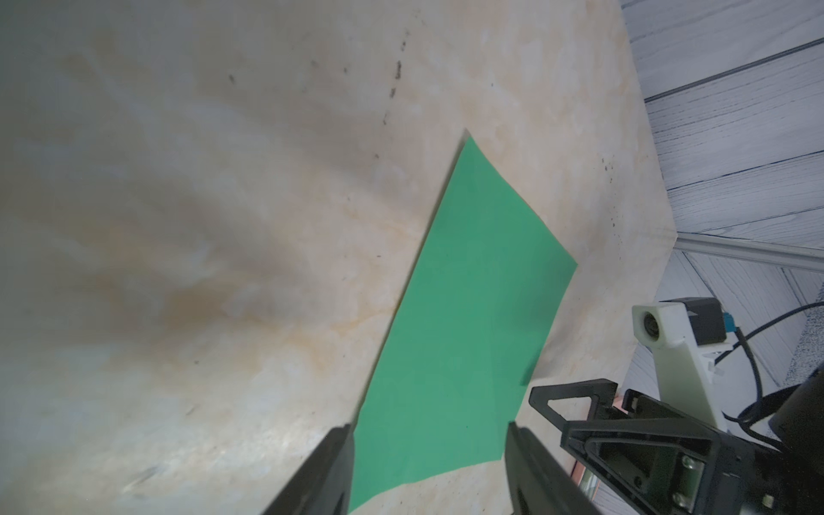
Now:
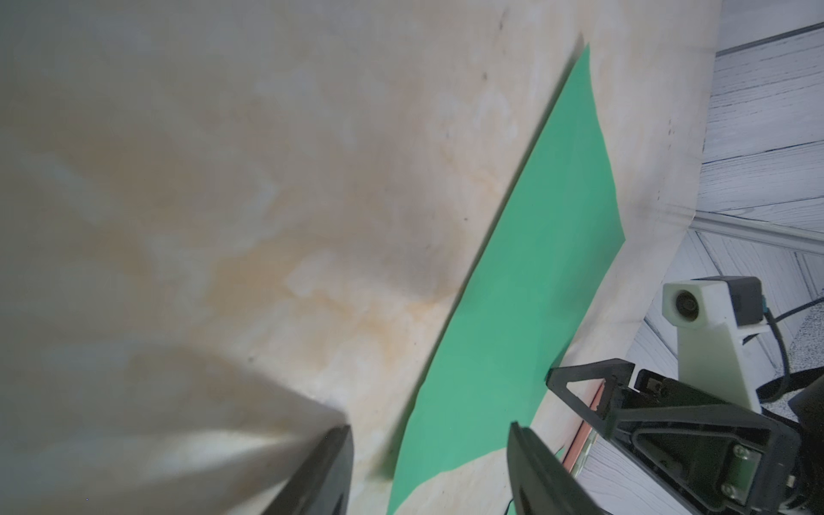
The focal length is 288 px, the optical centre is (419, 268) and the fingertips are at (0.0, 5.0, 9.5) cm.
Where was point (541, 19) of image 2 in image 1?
[423, 111]
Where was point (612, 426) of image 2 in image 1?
[566, 435]
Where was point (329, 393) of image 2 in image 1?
[265, 392]
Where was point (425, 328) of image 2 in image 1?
[352, 343]
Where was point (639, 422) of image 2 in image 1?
[590, 431]
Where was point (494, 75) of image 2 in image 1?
[385, 154]
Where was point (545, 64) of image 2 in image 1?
[436, 140]
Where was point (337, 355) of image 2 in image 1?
[269, 363]
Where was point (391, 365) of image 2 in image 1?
[321, 373]
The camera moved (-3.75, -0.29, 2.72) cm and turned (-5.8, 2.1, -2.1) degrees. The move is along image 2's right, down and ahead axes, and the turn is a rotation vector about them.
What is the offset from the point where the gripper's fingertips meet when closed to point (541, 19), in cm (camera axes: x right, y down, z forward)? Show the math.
Match in image 1: (423, 111)
Lens distortion: small
Without the rotation = (423, 111) rotated by (5.8, -2.1, 2.1) degrees = (419, 71)
Shift in x = 419 - 541 = -122 px
Pixels from centre = 419 - 419 = 0 px
Depth = (focal length · move right - pixels from centre · move ahead) / shift = (288 · (-3.75) - 0 · 2.72) / (-122) = (-1080 - 0) / (-122) = -1080 / (-122) = 8.9 cm
Right of the camera ≈ 3.8 cm
Down from the camera ≈ -7.2 cm
From the fingertips = (right, down, depth) - fingertips = (3.8, -7.2, 8.9) - (0.0, 5.0, 9.5) = (3.8, -12.2, -0.6) cm
Between the fingers? no
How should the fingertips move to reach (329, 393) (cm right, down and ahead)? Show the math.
Match in image 1: (265, 392)
Lens distortion: small
Without the rotation = (265, 392) rotated by (5.8, -2.1, 2.1) degrees = (253, 355)
Shift in x = 253 - 329 = -76 px
Pixels from centre = 253 - 419 = -166 px
Depth = (focal length · move right - pixels from centre · move ahead) / shift = (288 · (-3.75) - (-166) · 2.72) / (-76) = (-1080 - (-451.52)) / (-76) = -628.48 / (-76) = 8.3 cm
Right of the camera ≈ -2.6 cm
Down from the camera ≈ 3.3 cm
From the fingertips = (right, down, depth) - fingertips = (-2.6, 3.3, 8.3) - (0.0, 5.0, 9.5) = (-2.6, -1.7, -1.2) cm
Between the fingers? no
